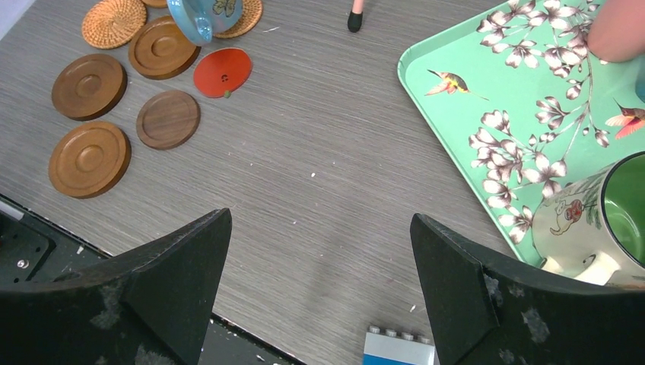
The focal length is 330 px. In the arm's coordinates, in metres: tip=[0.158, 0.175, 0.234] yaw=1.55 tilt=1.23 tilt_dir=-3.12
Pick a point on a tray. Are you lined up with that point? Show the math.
Tray: pixel (520, 106)
Going straight down, the gripper lands at: (347, 269)
Offset right in the picture ≈ 0.214 m
Offset up in the picture ≈ 0.189 m
Picture right, in the arm's axes = (cos(yaw), sin(yaw)) = (cos(1.55), sin(1.55)) = (0.021, 1.000)
Picture up, in the arm's axes = (-sin(yaw), cos(yaw)) = (-1.000, 0.021)
Move = offset right × picture right + offset up × picture up = 0.214 × (0.021, 1.000) + 0.189 × (-1.000, 0.021) = (-0.185, 0.218) m
Goal = tip + move = (0.158, 0.175) + (-0.185, 0.218) = (-0.027, 0.393) m
Length of the move = √((-0.185)² + 0.218²) = 0.286 m
Lined up (within 0.02 m)? 0.286 ≥ 0.02, so no
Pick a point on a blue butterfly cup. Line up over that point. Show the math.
Blue butterfly cup: pixel (204, 18)
Going straight down, the gripper lands at: (347, 269)
Offset right in the picture ≈ -0.165 m
Offset up in the picture ≈ 0.292 m
Picture right, in the arm's axes = (cos(yaw), sin(yaw)) = (cos(1.55), sin(1.55)) = (0.021, 1.000)
Picture up, in the arm's axes = (-sin(yaw), cos(yaw)) = (-1.000, 0.021)
Move = offset right × picture right + offset up × picture up = -0.165 × (0.021, 1.000) + 0.292 × (-1.000, 0.021) = (-0.295, -0.159) m
Goal = tip + move = (0.158, 0.175) + (-0.295, -0.159) = (-0.137, 0.016) m
Length of the move = √((-0.295)² + (-0.159)²) = 0.335 m
Already lined up (within 0.02 m)? 0.335 ≥ 0.02, so no
